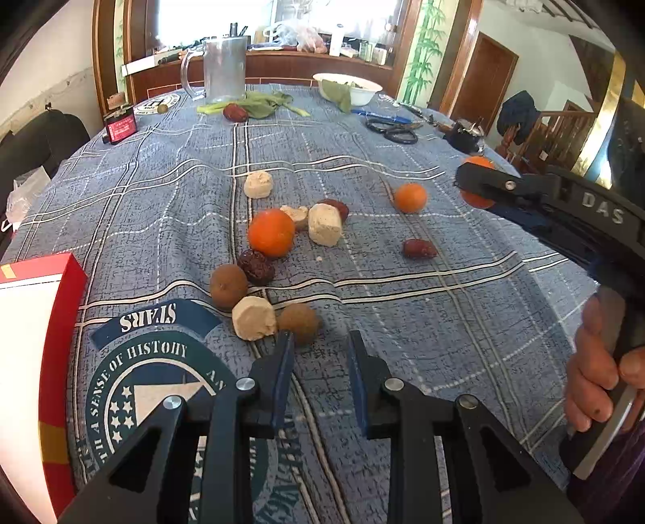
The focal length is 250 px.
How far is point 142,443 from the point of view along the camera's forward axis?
0.143 ft

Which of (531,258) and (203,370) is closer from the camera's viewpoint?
(203,370)

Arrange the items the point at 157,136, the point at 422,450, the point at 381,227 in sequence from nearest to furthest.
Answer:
the point at 422,450
the point at 381,227
the point at 157,136

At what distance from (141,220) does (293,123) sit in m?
0.263

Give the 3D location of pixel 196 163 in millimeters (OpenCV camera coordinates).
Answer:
(-129, -113, 218)

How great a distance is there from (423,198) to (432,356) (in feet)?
0.469

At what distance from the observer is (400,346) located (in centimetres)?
14.2

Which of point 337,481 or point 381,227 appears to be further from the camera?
point 381,227

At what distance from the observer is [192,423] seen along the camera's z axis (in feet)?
0.198

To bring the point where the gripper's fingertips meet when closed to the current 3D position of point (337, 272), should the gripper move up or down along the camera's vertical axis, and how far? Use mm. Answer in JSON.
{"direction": "up", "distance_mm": 35}

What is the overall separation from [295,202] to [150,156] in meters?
0.215

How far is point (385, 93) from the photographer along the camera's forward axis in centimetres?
78.1

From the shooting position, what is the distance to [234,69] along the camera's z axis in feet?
1.008

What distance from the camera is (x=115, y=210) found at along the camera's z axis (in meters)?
0.180

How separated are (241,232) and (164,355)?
10.6 cm

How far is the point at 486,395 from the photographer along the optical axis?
0.414ft

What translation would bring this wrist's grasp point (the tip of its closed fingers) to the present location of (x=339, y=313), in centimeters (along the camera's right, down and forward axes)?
(1.2, -1.0, 1.9)

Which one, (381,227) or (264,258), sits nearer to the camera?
(264,258)

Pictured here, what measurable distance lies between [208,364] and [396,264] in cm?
14.6

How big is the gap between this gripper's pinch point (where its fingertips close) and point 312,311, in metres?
0.015

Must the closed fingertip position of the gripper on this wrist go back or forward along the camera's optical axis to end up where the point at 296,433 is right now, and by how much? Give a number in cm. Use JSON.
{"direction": "back", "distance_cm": 3.3}

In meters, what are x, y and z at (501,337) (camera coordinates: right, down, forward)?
(0.145, 0.051, 0.155)

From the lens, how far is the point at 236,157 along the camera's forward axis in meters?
0.246

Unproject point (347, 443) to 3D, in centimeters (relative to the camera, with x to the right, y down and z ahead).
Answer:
(1.3, 8.1, 9.8)

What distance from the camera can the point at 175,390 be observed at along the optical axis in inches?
4.25

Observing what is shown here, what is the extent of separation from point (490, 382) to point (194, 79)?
1202mm

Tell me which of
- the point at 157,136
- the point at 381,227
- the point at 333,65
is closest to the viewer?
the point at 381,227
